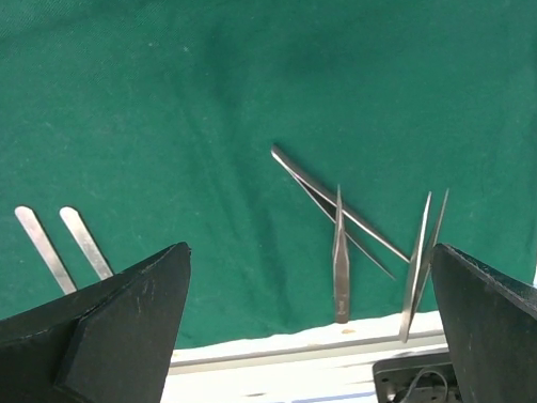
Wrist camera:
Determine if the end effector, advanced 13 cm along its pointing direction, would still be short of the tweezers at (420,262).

nope

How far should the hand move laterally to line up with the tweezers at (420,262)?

7.2 cm right

